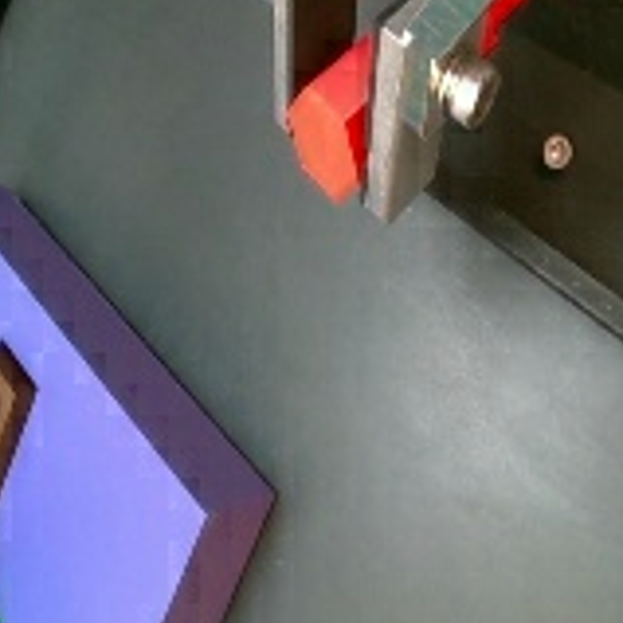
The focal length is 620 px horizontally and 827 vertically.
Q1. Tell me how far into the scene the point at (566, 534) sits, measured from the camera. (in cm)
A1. 22.2

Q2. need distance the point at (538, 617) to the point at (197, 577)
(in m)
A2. 0.128

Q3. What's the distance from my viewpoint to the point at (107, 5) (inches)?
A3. 13.8

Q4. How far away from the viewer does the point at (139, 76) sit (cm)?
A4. 33.4

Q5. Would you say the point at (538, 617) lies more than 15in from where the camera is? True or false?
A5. false

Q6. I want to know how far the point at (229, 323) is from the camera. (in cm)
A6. 29.6

